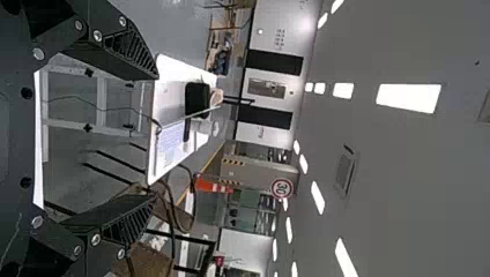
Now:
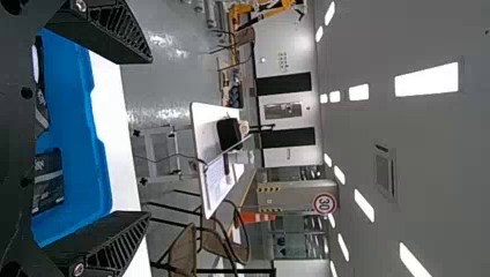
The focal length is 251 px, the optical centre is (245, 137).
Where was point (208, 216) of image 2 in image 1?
[152, 182]
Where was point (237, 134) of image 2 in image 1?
[205, 102]
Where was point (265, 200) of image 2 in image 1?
[227, 171]
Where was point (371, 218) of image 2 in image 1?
[320, 211]
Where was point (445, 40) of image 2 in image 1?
[437, 61]
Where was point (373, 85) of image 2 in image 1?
[358, 87]
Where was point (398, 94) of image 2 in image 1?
[378, 101]
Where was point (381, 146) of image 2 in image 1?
[349, 147]
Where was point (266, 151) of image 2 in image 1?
[240, 124]
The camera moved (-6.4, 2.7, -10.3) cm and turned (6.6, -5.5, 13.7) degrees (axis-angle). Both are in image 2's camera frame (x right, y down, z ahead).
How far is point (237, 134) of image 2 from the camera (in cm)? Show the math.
Same point in image 1: (205, 102)
Lens distortion: small
Without the rotation = (205, 102) rotated by (-6.6, 5.5, -13.7) degrees = (226, 139)
Parallax in x = 226 - 237 = -11 px
Pixels from centre = 226 - 245 = -19 px
Depth = (focal length · move right - pixels from centre · move ahead) / parallax = (251 · (-6.4) - (-19) · (-10.3)) / (-11) = (-1606.4 - 195.7) / (-11) = -1802.1 / (-11) = 163.8 cm
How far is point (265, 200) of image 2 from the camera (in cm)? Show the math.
Same point in image 1: (227, 171)
Lens distortion: small
Without the rotation = (227, 171) rotated by (-6.6, 5.5, -13.7) degrees = (263, 201)
Parallax in x = 263 - 265 = -2 px, too small to triangulate
Estimated depth ≈ 839.3 cm
